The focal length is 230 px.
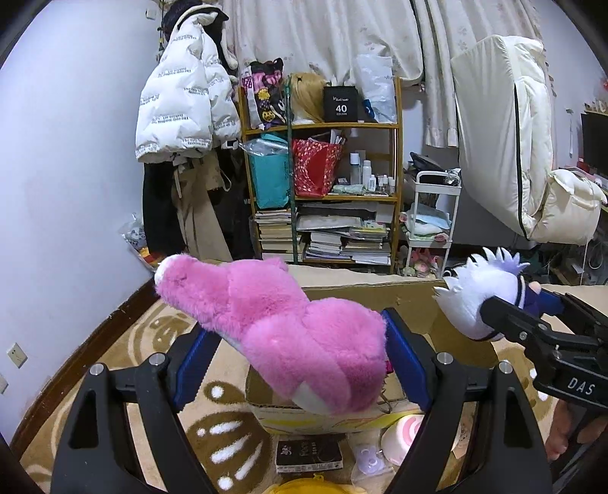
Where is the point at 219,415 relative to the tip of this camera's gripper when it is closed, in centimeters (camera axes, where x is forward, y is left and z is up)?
(9.3, 10.1, -17.3)

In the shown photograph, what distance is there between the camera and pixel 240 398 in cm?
24.7

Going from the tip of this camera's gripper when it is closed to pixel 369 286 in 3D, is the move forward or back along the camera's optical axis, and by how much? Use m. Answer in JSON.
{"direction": "forward", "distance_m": 0.138}

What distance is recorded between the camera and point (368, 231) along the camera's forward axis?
3.481 ft

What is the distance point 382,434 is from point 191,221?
1.086m

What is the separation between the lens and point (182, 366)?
0.220ft

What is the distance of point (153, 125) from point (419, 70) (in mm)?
1136

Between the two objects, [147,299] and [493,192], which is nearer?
[493,192]

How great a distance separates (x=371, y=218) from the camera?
109.8 cm

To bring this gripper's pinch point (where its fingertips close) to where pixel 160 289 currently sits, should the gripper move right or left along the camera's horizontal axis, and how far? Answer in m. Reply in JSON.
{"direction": "left", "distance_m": 0.061}

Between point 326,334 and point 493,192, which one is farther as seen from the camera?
point 493,192

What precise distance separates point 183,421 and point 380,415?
0.236 meters

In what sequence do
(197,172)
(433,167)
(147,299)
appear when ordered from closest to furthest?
(433,167) → (197,172) → (147,299)

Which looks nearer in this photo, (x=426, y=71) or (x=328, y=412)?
(x=328, y=412)

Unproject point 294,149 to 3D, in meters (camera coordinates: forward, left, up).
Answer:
(0.938, 0.026, 0.419)

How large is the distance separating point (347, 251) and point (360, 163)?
43.1 centimetres

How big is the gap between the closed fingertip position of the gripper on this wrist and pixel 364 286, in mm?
157

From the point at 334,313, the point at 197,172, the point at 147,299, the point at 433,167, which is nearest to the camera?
the point at 334,313

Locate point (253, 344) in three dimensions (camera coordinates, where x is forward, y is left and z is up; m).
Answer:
(0.076, 0.017, -0.033)

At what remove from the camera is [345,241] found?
114.4 cm

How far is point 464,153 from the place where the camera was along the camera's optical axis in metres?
0.777

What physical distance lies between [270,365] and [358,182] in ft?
3.499

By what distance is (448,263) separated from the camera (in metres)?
1.163

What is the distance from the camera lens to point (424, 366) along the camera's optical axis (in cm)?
6.7

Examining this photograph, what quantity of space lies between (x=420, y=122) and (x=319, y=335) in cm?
128.5

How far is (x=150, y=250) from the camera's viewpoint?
0.938m

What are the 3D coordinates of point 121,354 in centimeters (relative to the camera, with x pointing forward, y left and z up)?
(30.5, 33.2, -19.7)
